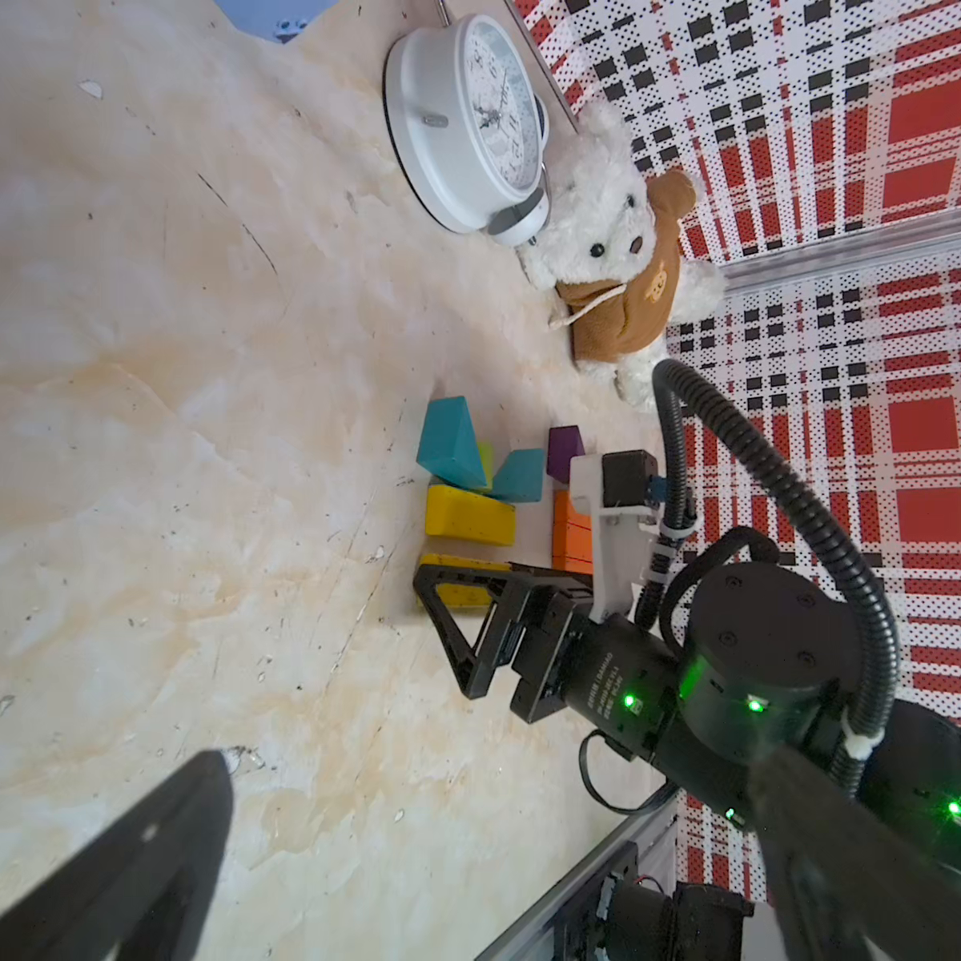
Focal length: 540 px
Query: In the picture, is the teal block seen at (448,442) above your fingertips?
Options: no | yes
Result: yes
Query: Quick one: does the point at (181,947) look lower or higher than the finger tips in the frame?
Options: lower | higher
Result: lower
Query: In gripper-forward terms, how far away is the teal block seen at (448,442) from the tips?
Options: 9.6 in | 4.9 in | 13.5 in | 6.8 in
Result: 9.6 in
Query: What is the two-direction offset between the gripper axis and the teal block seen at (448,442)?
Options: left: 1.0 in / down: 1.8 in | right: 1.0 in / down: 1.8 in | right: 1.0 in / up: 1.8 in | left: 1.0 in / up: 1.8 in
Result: left: 1.0 in / down: 1.8 in
